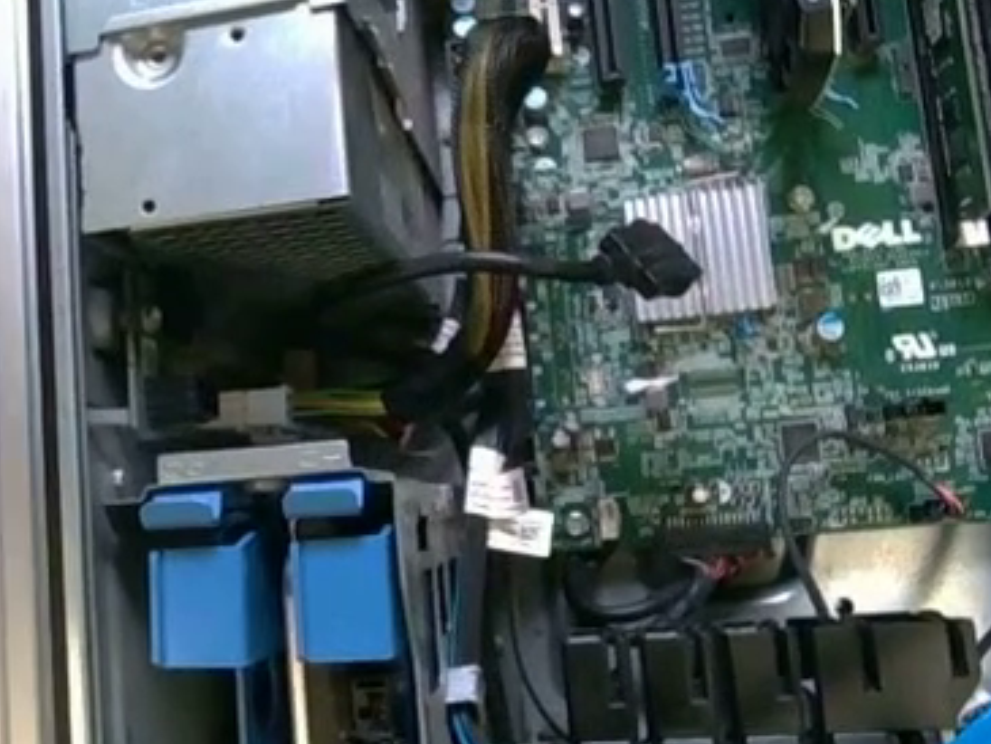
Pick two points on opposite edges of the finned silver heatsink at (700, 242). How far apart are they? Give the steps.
True size ~ 4.3 cm
Opposite edges: (694, 186), (708, 315)
Apparent size = sqrt((708 - 694)**2 + (315 - 186)**2) = 130 px
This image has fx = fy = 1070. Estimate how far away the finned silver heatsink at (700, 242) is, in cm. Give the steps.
Depth = focal length * true size / apparent size = 1070 * 4.3 / 130 = 35.4 cm
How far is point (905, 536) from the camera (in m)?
0.344
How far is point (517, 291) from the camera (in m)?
0.294
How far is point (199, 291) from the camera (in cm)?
27.9
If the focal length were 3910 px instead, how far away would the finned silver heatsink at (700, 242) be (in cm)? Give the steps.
Depth = focal length * true size / apparent size = 3910 * 4.3 / 130 = 129.3 cm
